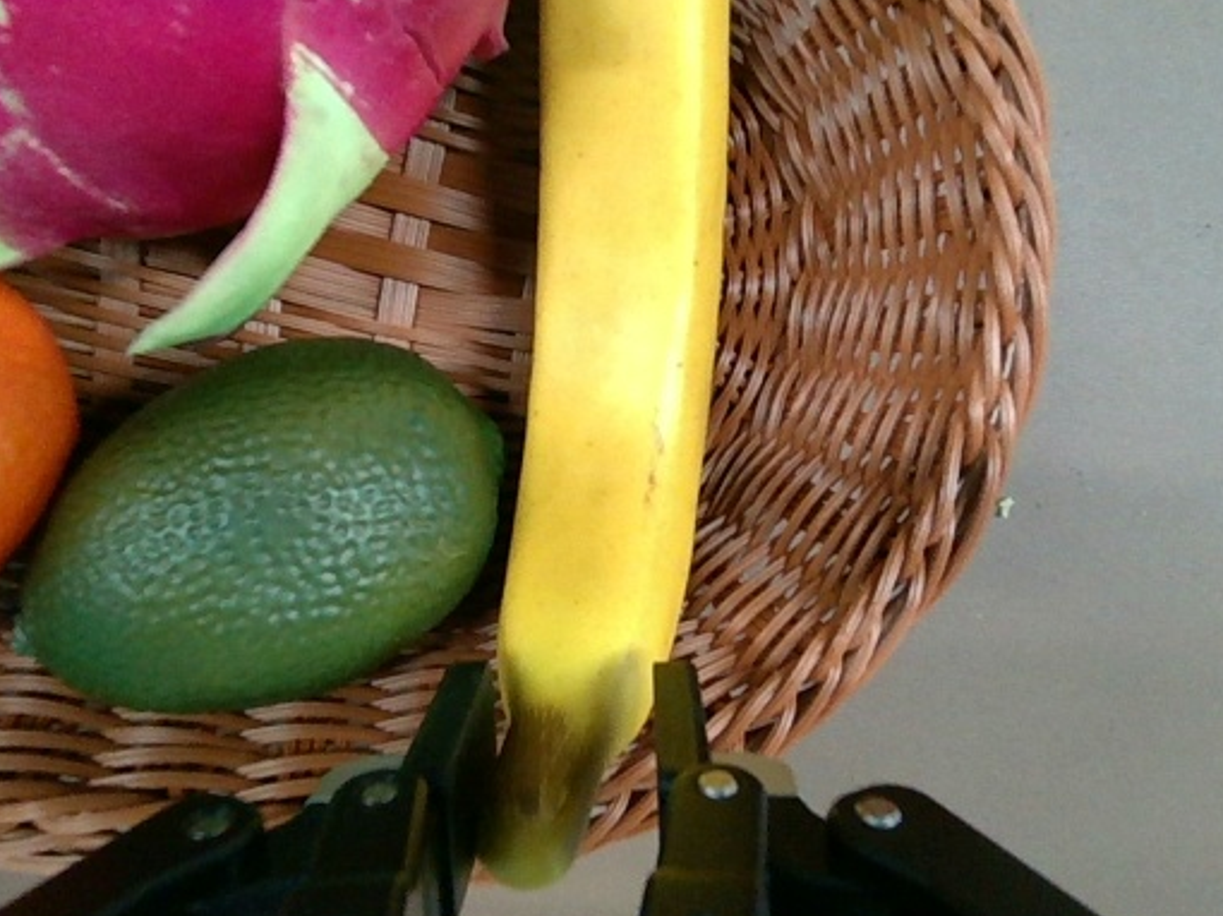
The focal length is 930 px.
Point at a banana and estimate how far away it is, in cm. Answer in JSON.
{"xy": [615, 322], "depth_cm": 17.9}
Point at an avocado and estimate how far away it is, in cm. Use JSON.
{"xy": [255, 519], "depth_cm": 15.2}
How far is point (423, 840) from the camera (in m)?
0.11
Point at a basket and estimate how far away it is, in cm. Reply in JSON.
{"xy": [866, 276], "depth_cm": 20.9}
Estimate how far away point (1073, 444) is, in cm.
27.0
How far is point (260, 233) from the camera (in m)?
0.13
